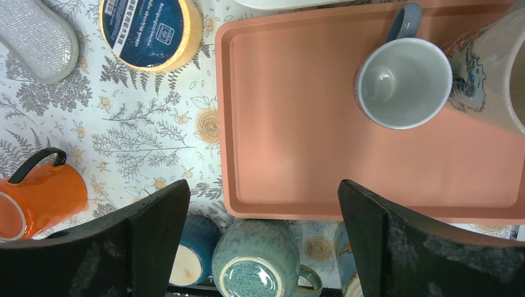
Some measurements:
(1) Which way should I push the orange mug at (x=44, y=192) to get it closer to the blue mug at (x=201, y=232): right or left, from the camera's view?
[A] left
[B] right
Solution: [B] right
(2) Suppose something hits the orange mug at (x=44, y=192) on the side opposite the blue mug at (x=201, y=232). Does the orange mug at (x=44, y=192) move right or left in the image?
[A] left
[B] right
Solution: [B] right
